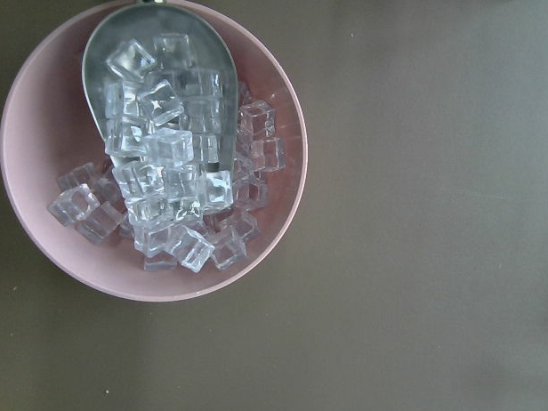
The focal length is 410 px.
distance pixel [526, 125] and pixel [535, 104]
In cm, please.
About 2.2 cm apart.

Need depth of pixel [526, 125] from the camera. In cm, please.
It's about 38.9 cm away.

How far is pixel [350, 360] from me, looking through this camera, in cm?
It's about 39.7 cm away.

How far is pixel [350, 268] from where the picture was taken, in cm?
About 38.8 cm.

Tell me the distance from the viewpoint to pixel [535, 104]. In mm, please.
Pixel [535, 104] sits about 388 mm away.

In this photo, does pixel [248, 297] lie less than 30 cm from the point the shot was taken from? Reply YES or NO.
NO

